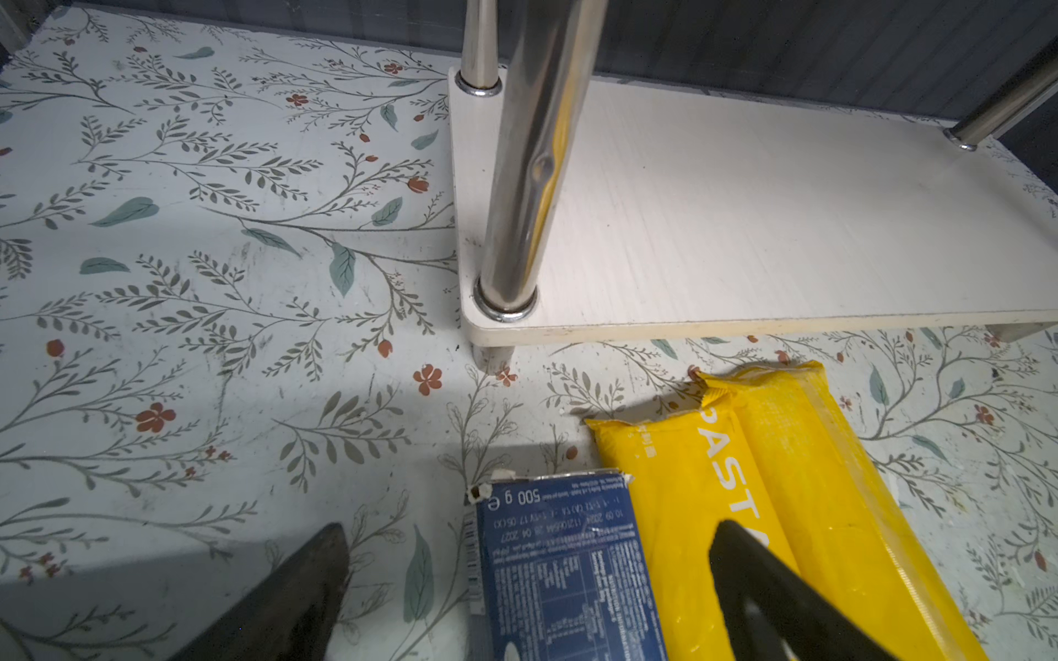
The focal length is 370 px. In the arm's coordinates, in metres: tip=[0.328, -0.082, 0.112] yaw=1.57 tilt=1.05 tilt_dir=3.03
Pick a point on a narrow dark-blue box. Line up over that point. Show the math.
Narrow dark-blue box: pixel (560, 581)
Spot straight below the gripper: (499, 555)
Gap right in the image ≈ 0.024 m
Gap up in the image ≈ -0.009 m
Image right, in the arm's axes = (cos(yaw), sin(yaw)) = (cos(1.57), sin(1.57)) = (0.001, 1.000)
Image up, in the arm's axes = (-sin(yaw), cos(yaw)) = (-1.000, 0.001)
Move = gap right · image right + gap up · image up = 0.024 · (0.001, 1.000) + (-0.009) · (-1.000, 0.001) = (0.009, 0.024) m
New position = tip + move = (0.328, -0.082) + (0.009, 0.024) = (0.337, -0.058) m
Length of the move = √(0.009² + 0.024²) = 0.026 m
Already lined up (within 0.02 m)? 0.026 ≥ 0.02, so no
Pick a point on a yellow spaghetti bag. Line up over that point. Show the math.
Yellow spaghetti bag: pixel (865, 563)
Spot straight below the gripper: (499, 555)
Gap right in the image ≈ 0.179 m
Gap up in the image ≈ -0.003 m
Image right, in the arm's axes = (cos(yaw), sin(yaw)) = (cos(1.57), sin(1.57)) = (0.001, 1.000)
Image up, in the arm's axes = (-sin(yaw), cos(yaw)) = (-1.000, 0.001)
Move = gap right · image right + gap up · image up = 0.179 · (0.001, 1.000) + (-0.003) · (-1.000, 0.001) = (0.003, 0.179) m
New position = tip + move = (0.328, -0.082) + (0.003, 0.179) = (0.331, 0.097) m
Length of the move = √(0.003² + 0.179²) = 0.179 m
Already lined up (within 0.02 m)? 0.179 ≥ 0.02, so no
